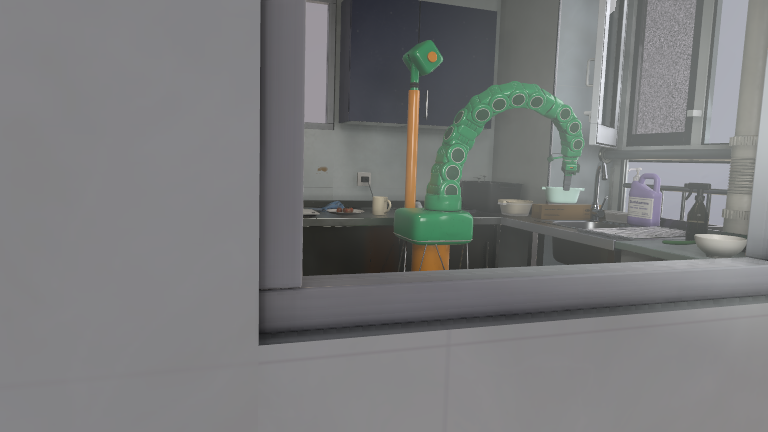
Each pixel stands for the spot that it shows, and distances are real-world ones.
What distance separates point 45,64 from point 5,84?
0.093 feet

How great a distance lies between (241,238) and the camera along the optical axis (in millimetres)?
409

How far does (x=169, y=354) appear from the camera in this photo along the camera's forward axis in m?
0.401

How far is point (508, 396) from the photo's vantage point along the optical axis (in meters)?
0.508

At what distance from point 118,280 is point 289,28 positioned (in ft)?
0.787

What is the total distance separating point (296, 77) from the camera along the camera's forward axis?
1.420ft

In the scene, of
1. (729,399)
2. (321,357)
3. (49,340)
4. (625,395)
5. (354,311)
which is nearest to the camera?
(49,340)

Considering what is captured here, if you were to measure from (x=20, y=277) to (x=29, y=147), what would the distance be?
9.2cm

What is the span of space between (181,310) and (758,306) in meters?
0.638

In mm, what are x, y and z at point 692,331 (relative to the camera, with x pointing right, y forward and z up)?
(347, 579, -130)

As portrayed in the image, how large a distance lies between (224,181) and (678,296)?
52.3 cm

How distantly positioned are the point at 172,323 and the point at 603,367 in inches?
16.86

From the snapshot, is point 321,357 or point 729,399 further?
point 729,399

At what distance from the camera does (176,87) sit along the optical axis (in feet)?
1.251

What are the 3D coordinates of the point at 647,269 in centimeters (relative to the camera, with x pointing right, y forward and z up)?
(30.2, 59.0, -6.1)

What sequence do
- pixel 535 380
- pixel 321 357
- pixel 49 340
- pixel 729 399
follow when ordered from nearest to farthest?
1. pixel 49 340
2. pixel 321 357
3. pixel 535 380
4. pixel 729 399

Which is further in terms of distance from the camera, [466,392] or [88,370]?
[466,392]

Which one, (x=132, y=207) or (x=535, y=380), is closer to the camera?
(x=132, y=207)

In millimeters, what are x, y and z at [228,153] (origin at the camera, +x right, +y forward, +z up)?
(-120, 398, 48)

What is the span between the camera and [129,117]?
14.71 inches

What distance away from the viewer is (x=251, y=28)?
39.4 centimetres

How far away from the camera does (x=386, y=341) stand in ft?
1.506

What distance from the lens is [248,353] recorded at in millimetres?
420
